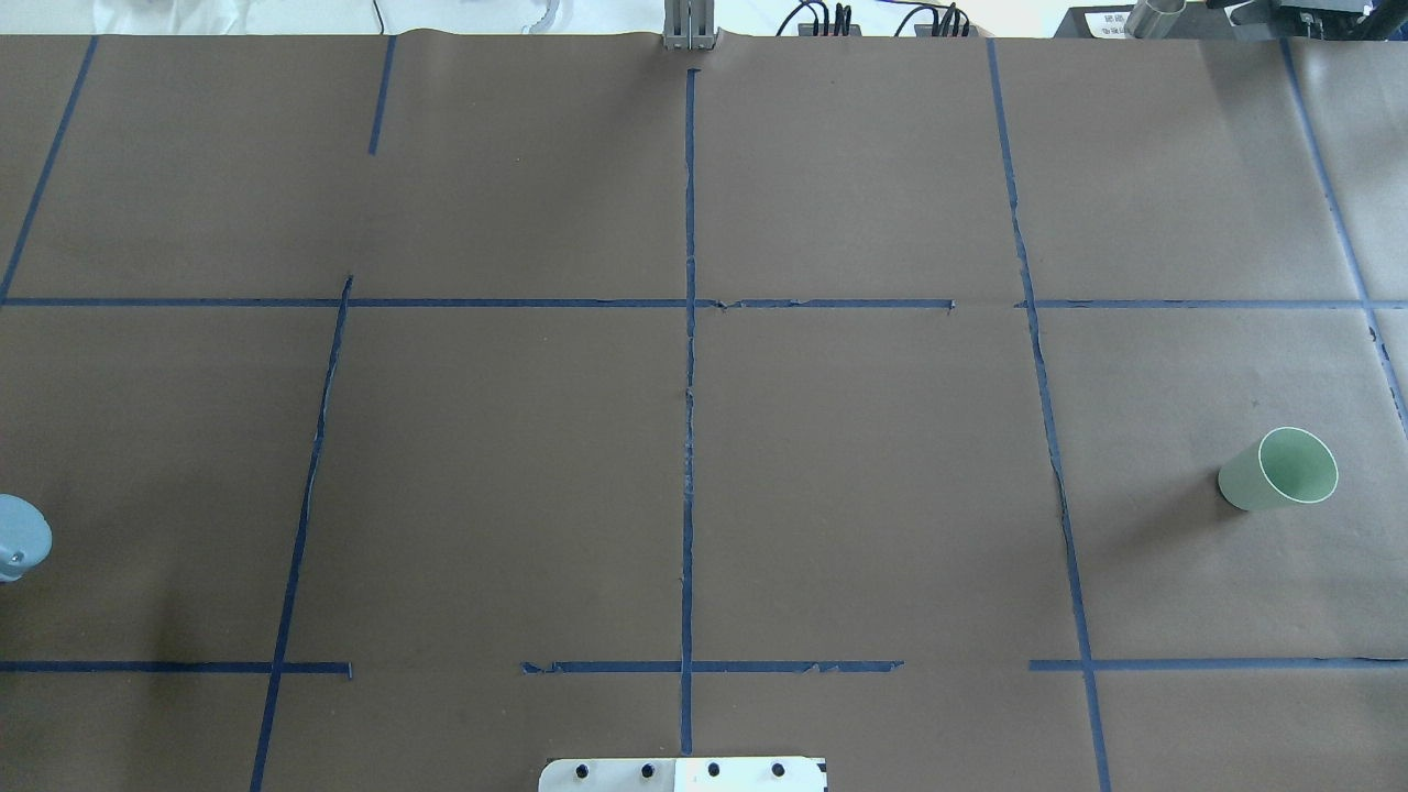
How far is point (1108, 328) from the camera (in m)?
0.890
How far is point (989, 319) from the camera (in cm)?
89.3
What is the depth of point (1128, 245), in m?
0.932
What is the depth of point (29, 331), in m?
0.871
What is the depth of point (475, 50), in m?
1.029
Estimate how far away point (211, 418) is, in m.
0.842
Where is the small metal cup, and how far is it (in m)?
(1150, 19), 1.076 m
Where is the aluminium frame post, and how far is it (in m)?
(688, 24), 0.989 m
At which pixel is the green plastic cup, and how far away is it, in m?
(1287, 465), 0.797 m
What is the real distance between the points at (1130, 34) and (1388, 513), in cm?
69.2
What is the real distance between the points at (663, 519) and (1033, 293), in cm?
50.5
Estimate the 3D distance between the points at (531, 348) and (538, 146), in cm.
28.1
